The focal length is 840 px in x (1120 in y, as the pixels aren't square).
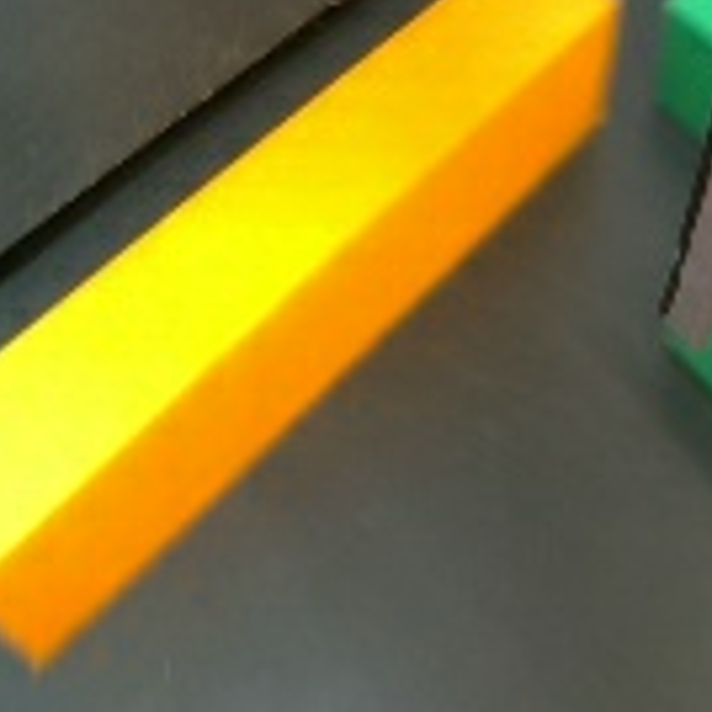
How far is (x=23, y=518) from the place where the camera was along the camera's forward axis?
183 millimetres

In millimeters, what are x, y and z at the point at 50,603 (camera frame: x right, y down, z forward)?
(-67, 41, 197)

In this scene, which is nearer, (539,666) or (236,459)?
(539,666)

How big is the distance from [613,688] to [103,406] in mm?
123

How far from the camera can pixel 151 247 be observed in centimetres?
21.0

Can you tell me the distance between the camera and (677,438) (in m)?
0.209

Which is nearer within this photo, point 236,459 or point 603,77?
point 236,459

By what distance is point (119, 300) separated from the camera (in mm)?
204

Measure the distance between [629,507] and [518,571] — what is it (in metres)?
0.031

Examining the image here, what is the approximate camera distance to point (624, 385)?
0.218 metres

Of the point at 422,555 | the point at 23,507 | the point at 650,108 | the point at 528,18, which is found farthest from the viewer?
the point at 650,108

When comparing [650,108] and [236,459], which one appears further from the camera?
[650,108]

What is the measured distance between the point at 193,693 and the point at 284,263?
0.077 m

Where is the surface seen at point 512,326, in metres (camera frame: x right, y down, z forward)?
(0.044, -0.006, 0.230)

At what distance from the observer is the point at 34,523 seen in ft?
0.596

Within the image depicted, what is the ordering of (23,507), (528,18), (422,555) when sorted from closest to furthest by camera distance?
(23,507) < (422,555) < (528,18)

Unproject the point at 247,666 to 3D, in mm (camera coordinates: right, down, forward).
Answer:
(-24, 53, 200)

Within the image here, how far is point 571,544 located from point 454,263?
2.84 inches

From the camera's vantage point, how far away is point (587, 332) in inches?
8.91

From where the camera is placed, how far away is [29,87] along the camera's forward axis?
253mm

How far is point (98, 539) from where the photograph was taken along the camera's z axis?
0.197m

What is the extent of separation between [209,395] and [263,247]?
0.098 feet

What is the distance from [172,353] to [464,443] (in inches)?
2.95
